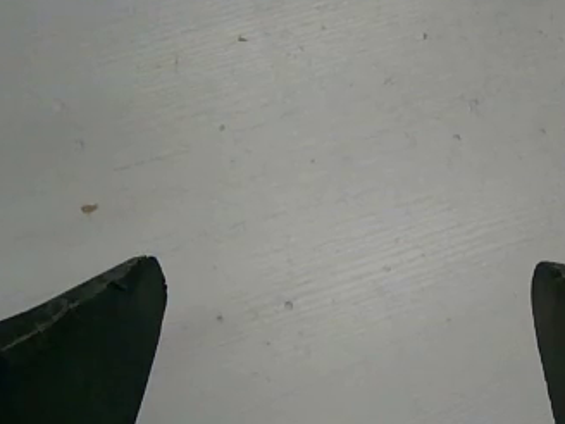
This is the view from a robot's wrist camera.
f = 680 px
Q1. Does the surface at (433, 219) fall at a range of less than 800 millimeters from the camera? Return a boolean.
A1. true

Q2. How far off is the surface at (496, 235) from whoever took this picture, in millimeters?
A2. 363 millimeters

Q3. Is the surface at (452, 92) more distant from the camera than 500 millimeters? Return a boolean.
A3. false

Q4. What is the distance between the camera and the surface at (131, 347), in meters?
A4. 0.14 meters

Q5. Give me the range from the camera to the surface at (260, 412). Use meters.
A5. 0.35 meters

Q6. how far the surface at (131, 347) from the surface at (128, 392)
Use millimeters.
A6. 9 millimeters

